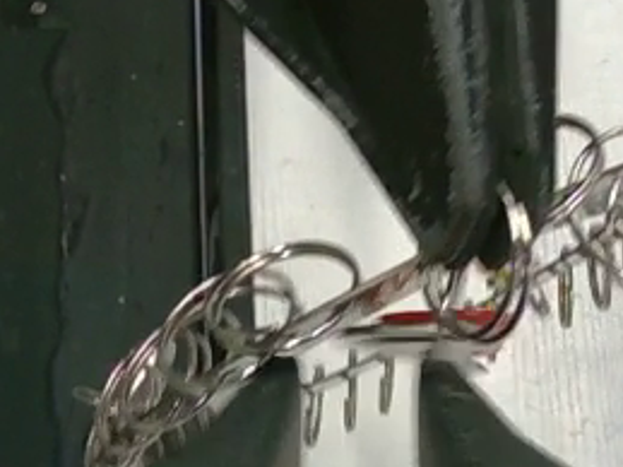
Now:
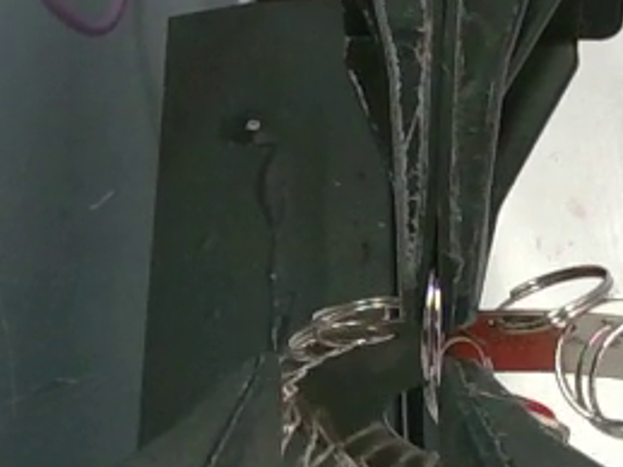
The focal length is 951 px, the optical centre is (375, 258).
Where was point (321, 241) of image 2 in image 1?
[115, 141]
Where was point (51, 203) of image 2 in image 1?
out of view
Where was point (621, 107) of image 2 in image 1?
hidden
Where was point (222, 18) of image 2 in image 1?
out of view
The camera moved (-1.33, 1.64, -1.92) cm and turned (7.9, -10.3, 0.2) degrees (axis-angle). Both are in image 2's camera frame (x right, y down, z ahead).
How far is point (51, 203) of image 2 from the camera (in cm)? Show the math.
Same point in image 1: out of view, so can't triangulate
Depth by eye ≈ 53.8 cm
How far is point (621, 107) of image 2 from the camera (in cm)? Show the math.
Same point in image 1: hidden, so can't triangulate
Depth by eye ≈ 48.2 cm
